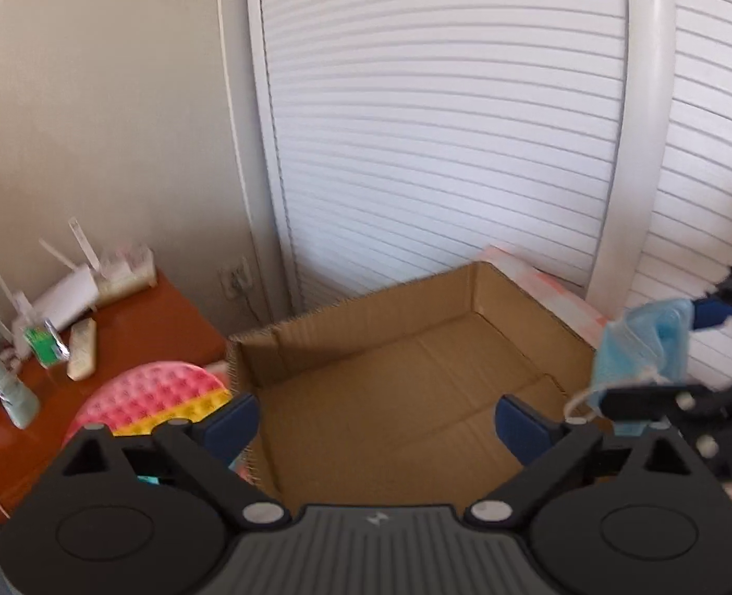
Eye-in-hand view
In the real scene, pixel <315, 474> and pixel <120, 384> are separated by 24.0 cm, point to point.
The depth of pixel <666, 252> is 32.5 cm.
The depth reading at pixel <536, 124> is 40.5 cm.
